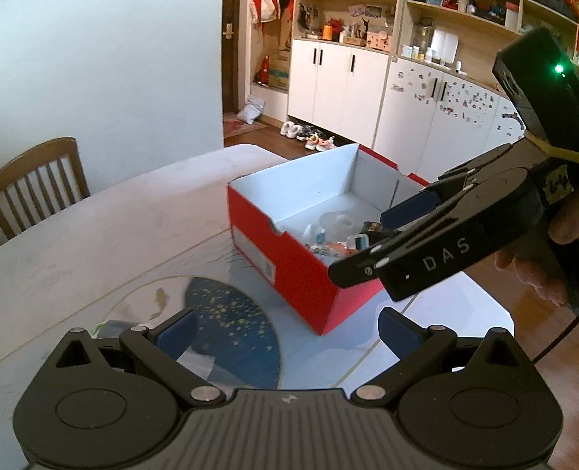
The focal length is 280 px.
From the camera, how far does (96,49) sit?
711 mm

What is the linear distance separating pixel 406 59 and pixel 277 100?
1465 mm

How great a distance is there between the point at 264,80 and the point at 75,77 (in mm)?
2286

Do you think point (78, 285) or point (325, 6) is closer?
point (78, 285)

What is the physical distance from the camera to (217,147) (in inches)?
55.67

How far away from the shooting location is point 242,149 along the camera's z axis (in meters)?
0.693

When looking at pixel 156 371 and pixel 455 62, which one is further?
pixel 455 62

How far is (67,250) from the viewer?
393 mm

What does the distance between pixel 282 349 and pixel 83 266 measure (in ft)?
1.140

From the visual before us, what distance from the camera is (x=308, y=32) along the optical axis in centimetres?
212.0

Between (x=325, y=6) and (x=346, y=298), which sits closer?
(x=346, y=298)

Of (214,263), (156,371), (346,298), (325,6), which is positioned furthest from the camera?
(325,6)

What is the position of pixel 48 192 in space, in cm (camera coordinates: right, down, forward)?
(-99.1, -18.4, 83.3)

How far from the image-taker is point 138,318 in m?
0.319

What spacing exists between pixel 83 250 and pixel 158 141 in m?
0.918

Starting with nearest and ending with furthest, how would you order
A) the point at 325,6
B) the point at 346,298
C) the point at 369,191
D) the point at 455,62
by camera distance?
the point at 346,298 < the point at 369,191 < the point at 455,62 < the point at 325,6

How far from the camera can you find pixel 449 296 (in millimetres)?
378

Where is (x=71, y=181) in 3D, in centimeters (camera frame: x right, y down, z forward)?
(-89.0, -22.7, 88.3)

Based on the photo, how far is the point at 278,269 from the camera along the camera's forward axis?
1.134 feet

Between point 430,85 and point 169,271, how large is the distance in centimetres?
191.6

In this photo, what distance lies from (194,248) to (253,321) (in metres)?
0.161

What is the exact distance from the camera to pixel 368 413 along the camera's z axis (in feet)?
0.165

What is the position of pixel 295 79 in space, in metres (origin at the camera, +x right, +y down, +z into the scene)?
(0.059, -1.453, 2.342)
